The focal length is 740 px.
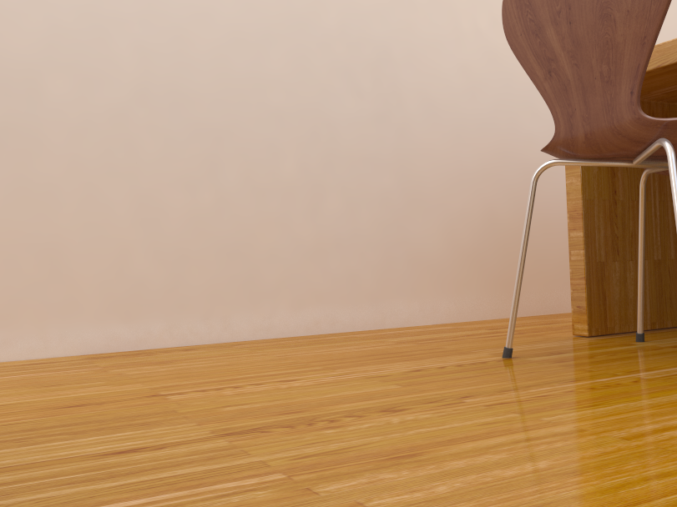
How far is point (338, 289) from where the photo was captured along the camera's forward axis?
2021 millimetres

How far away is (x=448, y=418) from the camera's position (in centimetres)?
87

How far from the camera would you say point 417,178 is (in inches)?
84.7

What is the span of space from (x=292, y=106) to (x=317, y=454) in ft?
4.53

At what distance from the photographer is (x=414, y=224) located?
7.02ft

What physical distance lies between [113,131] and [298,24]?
580 mm

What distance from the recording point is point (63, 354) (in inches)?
66.8

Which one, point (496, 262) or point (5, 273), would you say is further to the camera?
point (496, 262)

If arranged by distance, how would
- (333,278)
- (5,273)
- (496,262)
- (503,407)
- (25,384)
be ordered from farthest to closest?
(496,262), (333,278), (5,273), (25,384), (503,407)

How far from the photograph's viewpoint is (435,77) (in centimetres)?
219

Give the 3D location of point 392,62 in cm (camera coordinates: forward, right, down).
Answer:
(212, 16, -55)

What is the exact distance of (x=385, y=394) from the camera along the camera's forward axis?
1.05 m

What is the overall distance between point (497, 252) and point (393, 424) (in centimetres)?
151

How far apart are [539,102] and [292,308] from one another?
42.8 inches

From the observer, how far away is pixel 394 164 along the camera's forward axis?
212 centimetres

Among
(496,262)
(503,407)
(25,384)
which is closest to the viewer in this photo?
(503,407)

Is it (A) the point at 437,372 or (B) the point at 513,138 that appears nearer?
(A) the point at 437,372

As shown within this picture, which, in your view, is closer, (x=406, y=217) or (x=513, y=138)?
(x=406, y=217)

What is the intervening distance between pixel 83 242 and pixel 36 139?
0.25 m

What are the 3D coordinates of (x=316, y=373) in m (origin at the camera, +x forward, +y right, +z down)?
(1.27, -0.04, 0.21)

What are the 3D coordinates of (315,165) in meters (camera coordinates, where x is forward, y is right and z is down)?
(2.00, -0.06, -0.24)

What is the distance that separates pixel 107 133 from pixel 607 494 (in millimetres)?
1477

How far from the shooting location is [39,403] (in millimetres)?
1095
